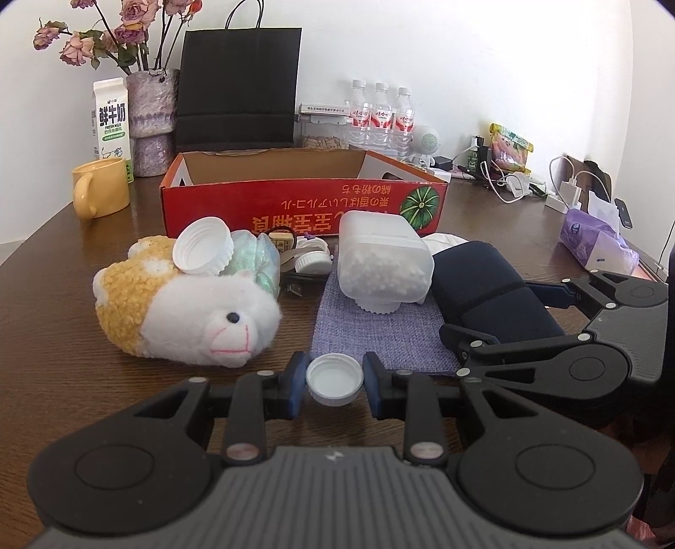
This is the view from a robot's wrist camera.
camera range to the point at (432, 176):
0.39 m.
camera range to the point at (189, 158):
0.43 m.
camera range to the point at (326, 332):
0.21 m.
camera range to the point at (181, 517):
0.04 m.
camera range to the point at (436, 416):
0.07 m.
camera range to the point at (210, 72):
0.50 m.
